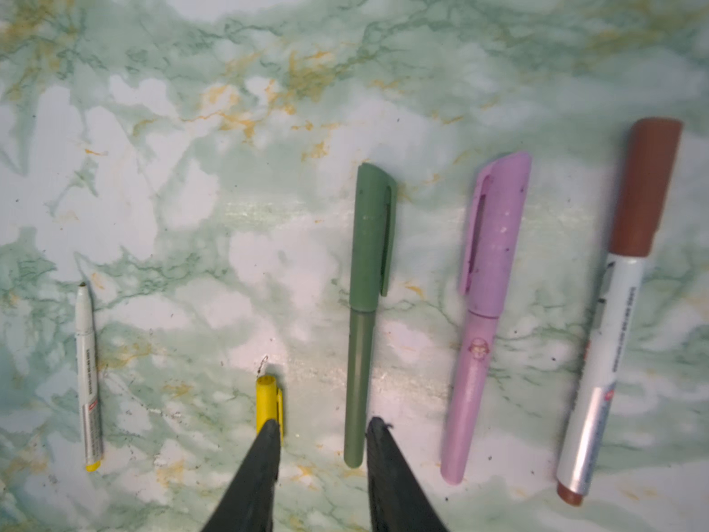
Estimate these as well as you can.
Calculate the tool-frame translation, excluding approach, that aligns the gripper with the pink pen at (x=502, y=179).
right by 67mm, up by 64mm
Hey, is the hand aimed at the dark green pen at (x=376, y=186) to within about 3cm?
no
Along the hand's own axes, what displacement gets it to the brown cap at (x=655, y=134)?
right by 107mm, up by 79mm, forward by 39mm
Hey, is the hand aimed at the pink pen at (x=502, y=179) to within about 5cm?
no
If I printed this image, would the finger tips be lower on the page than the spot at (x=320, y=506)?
no
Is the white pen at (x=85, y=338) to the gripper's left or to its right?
left
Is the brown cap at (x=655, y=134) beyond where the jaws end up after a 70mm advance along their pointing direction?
no
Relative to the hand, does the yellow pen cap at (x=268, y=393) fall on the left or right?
left
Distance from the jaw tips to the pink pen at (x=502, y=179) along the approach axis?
about 48mm
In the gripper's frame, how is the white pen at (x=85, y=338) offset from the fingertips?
left by 148mm, down by 38mm, forward by 89mm
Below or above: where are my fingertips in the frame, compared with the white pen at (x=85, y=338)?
below
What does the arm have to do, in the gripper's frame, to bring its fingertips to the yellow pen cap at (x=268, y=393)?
left by 26mm, down by 40mm, forward by 50mm
